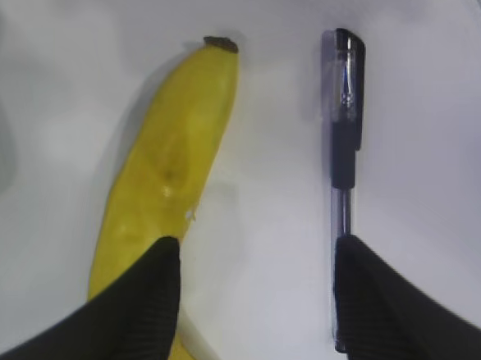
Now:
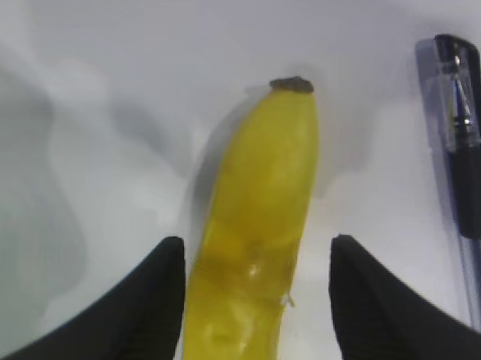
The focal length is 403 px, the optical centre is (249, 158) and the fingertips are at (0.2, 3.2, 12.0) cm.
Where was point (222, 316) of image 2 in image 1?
[134, 221]
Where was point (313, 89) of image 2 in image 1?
[237, 51]
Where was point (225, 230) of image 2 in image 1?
[148, 151]
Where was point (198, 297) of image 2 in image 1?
[116, 202]
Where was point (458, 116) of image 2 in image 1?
[343, 94]
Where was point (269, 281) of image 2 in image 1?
[179, 198]
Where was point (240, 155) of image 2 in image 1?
[170, 92]
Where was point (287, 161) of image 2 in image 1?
[208, 103]
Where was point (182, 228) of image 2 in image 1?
[112, 149]
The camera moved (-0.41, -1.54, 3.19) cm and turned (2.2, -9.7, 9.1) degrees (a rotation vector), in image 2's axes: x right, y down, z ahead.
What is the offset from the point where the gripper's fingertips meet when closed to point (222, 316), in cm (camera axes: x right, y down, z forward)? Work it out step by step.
In image 1: (134, 221)
Lens distortion: small
With the camera's turn undone = (134, 221) rotated by (-2.2, 9.7, -9.1) degrees = (216, 246)
Shift in y = 246 - 316 = -70 px
Pixels from centre = 246 - 158 = 88 px
Depth = (focal length * move down - pixels from centre * move ahead) / shift = (403 * (-1.54) - 88 * 3.19) / (-70) = (-620.62 - 280.72) / (-70) = -901.34 / (-70) = 12.9 cm
Right of the camera = (x - centre x) * depth / focal length = (222 - 249) * 12.9 / 403 = -0.9 cm
Down from the camera = (y - centre y) * depth / focal length = (316 - 158) * 12.9 / 403 = 5.1 cm
Offset = (right, down, depth) - fingertips = (-0.9, 5.1, 12.9) - (0.2, 3.2, 12.0) = (-1.1, 1.9, 0.9) cm
Between the fingers? no
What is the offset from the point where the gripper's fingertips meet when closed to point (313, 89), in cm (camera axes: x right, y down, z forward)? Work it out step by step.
In image 1: (237, 51)
Lens distortion: small
With the camera's turn undone = (237, 51) rotated by (-2.2, 9.7, -9.1) degrees = (290, 65)
Shift in y = 65 - 89 = -24 px
Pixels from centre = 65 - 158 = -93 px
Depth = (focal length * move down - pixels from centre * move ahead) / shift = (403 * (-1.54) - (-93) * 3.19) / (-24) = (-620.62 - (-296.67)) / (-24) = -323.95 / (-24) = 13.5 cm
Right of the camera = (x - centre x) * depth / focal length = (313 - 249) * 13.5 / 403 = 2.1 cm
Down from the camera = (y - centre y) * depth / focal length = (89 - 158) * 13.5 / 403 = -2.3 cm
Offset = (right, down, depth) - fingertips = (2.1, -2.3, 13.5) - (0.2, 3.2, 12.0) = (1.9, -5.5, 1.5) cm
Between the fingers? no
